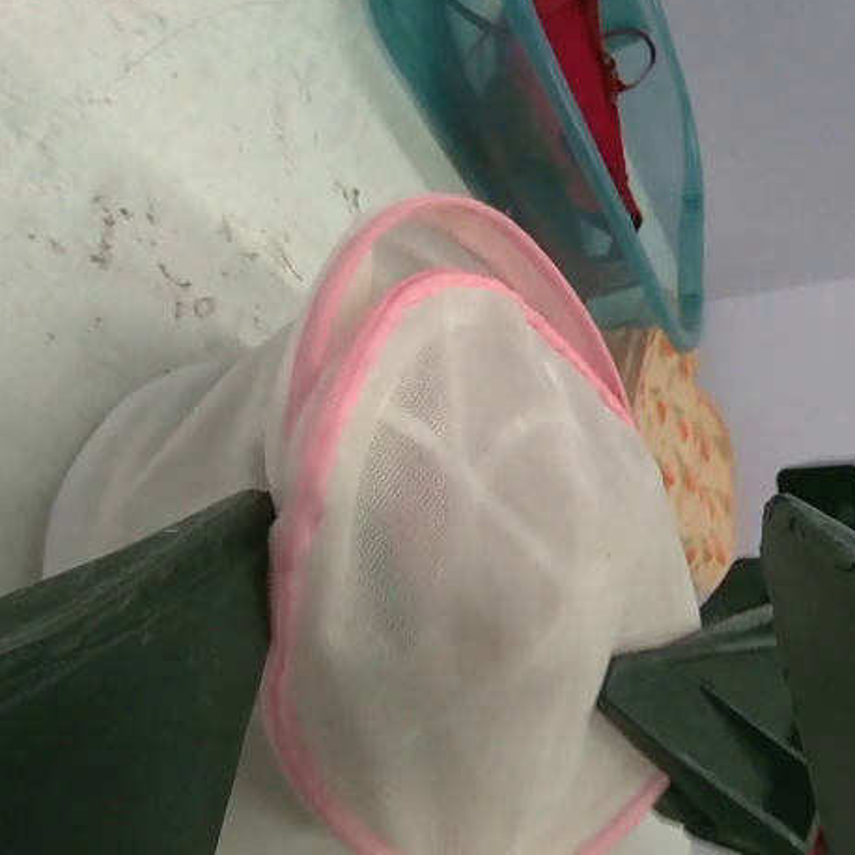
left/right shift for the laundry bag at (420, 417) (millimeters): left 19
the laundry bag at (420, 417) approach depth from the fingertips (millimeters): 17
